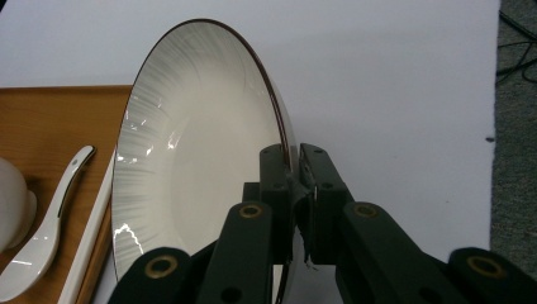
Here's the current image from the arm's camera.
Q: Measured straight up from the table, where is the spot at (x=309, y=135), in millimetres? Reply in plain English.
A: The spot at (x=309, y=135) is 0 millimeters above the table.
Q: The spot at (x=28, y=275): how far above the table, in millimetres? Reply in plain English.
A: The spot at (x=28, y=275) is 20 millimeters above the table.
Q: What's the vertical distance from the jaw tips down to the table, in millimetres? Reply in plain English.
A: The tool tip's height over the table is 61 millimeters.
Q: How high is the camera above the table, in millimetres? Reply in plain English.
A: The lens's height over the table is 162 millimeters.
